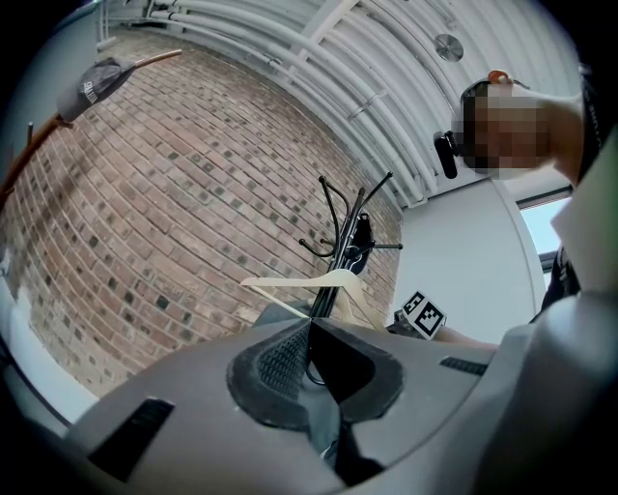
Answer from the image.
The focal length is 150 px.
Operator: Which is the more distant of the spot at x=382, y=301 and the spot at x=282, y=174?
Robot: the spot at x=382, y=301
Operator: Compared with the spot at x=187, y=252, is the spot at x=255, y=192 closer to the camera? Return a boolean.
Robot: false
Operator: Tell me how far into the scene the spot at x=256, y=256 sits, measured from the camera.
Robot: about 57.7 cm
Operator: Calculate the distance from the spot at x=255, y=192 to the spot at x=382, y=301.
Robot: about 112.8 cm
